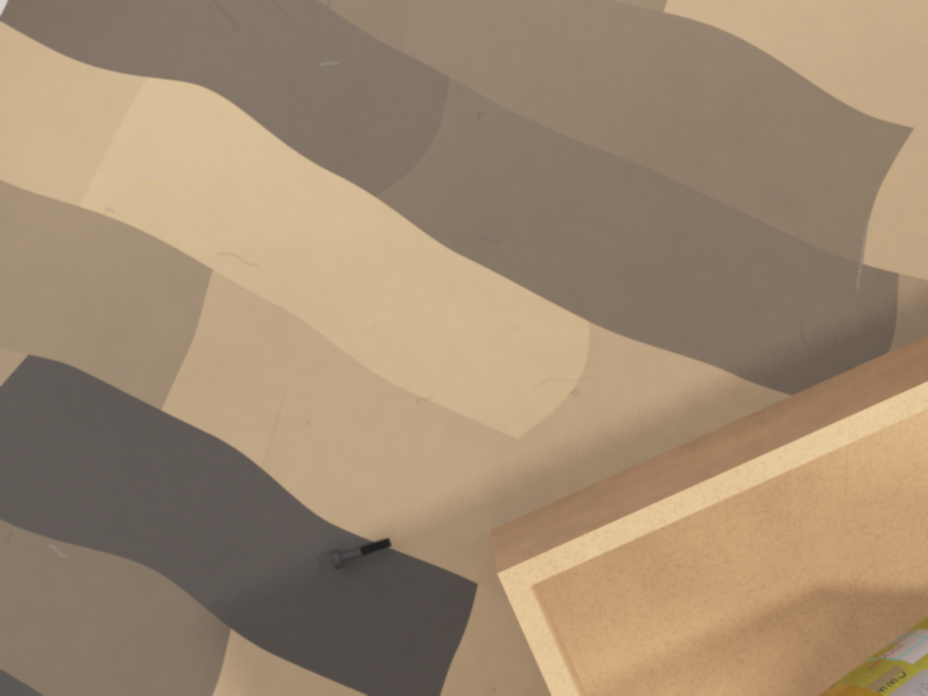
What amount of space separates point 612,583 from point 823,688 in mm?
87

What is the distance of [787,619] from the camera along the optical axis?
636 mm

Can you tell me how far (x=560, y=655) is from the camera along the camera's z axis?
519 millimetres

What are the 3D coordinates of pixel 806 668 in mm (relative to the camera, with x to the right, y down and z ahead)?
(127, 118, 636)

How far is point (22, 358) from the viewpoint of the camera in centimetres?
63.8

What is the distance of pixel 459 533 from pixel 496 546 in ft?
0.18

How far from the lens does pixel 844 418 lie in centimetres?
51.8

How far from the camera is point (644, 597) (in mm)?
636

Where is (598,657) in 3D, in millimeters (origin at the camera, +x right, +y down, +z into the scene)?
(50, 114, 636)

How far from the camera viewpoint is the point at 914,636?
54.3 cm

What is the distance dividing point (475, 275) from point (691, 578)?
138 mm

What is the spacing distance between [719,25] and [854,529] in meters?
0.19

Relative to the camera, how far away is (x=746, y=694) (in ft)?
2.09

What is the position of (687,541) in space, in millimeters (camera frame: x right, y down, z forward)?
(83, 72, 636)

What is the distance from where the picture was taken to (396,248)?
2.094ft

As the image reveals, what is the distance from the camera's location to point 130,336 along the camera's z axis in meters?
0.64

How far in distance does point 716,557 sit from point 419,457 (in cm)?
11.6

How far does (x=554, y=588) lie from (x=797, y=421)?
125 mm
